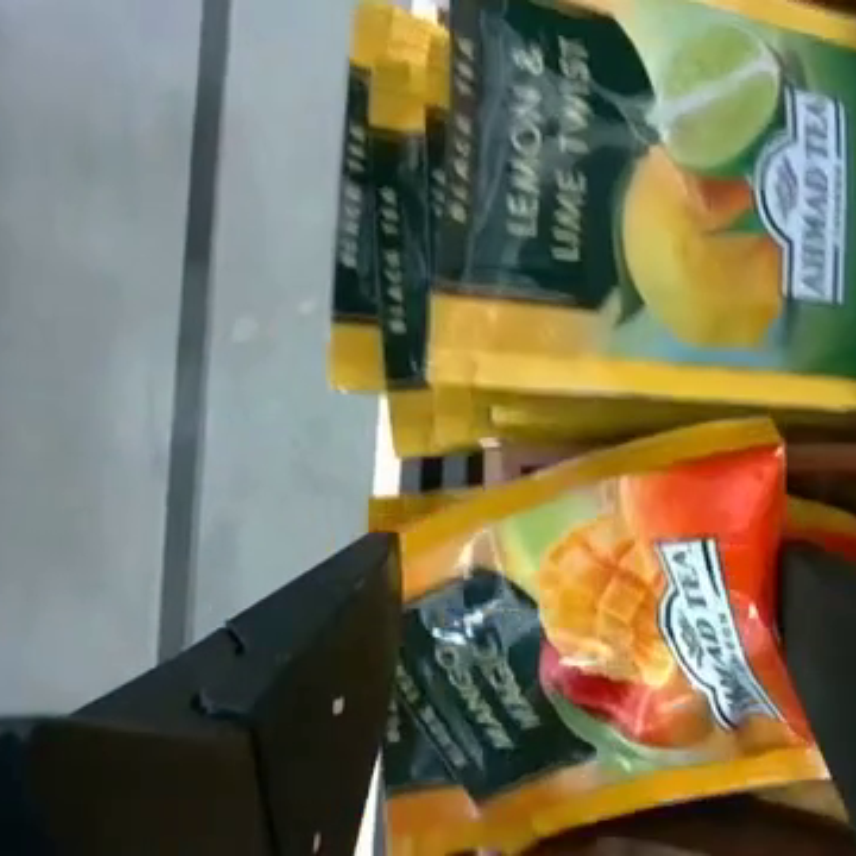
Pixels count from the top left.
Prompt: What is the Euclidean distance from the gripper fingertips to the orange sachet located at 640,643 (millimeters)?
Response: My estimate: 14 millimeters.

